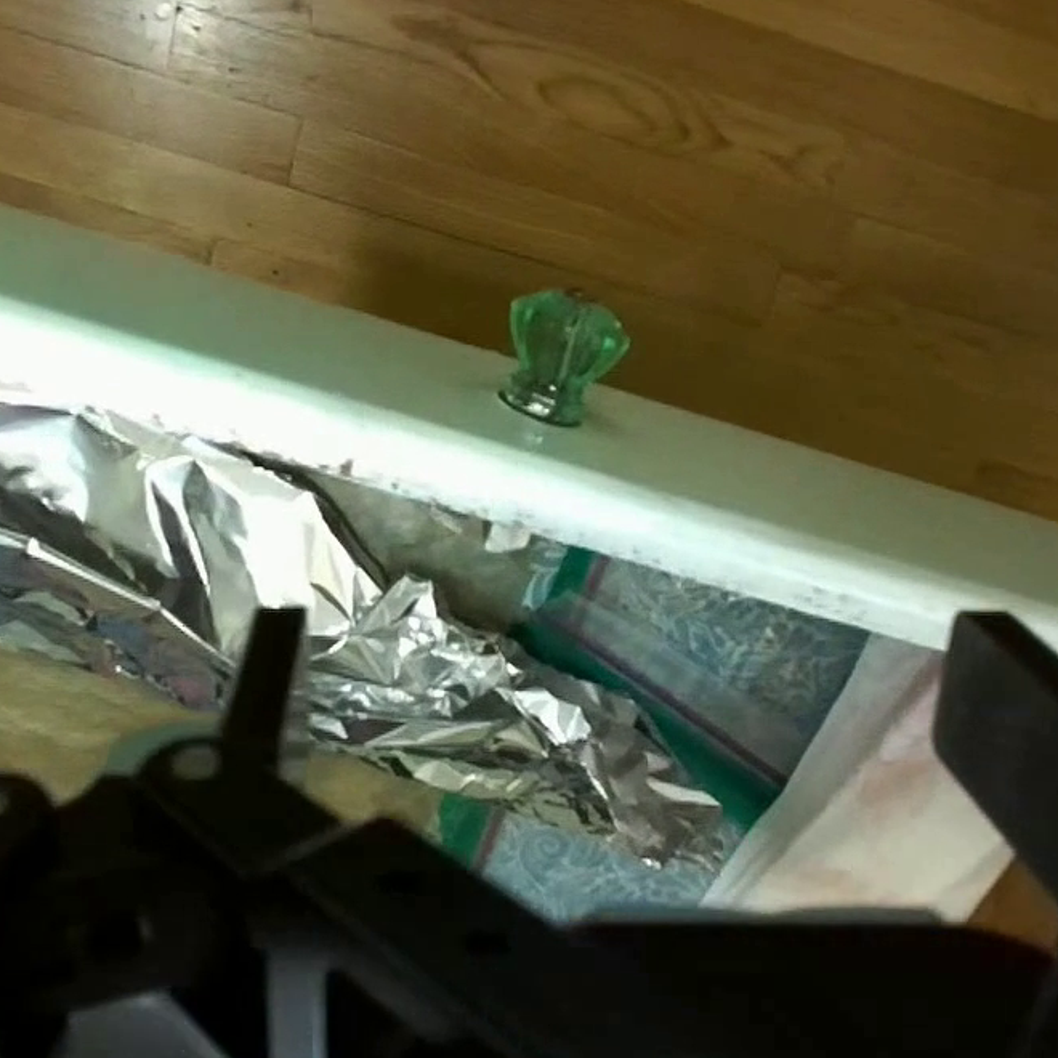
The width across the green knob works out to 3 centimetres.
